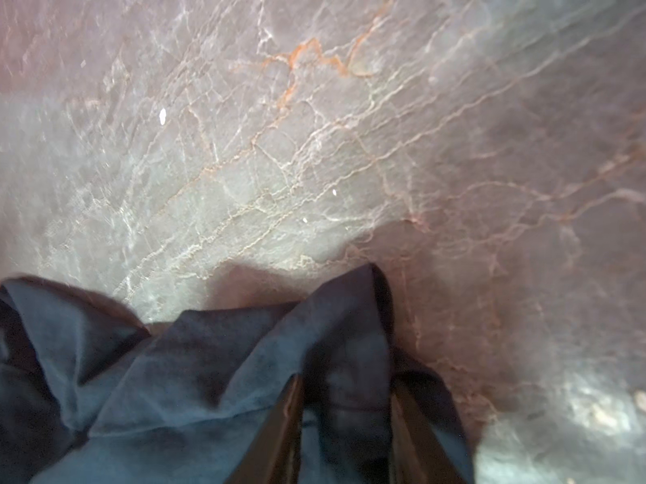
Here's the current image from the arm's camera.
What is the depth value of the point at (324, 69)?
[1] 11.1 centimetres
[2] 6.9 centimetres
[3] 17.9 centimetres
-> 1
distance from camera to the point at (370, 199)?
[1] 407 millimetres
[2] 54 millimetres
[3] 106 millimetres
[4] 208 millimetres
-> 3
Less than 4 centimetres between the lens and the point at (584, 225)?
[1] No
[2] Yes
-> 1
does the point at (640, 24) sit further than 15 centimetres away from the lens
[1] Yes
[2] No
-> 2
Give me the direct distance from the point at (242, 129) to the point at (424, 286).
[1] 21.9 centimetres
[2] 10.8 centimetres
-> 2
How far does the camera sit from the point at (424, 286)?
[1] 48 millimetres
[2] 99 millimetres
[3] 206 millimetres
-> 2
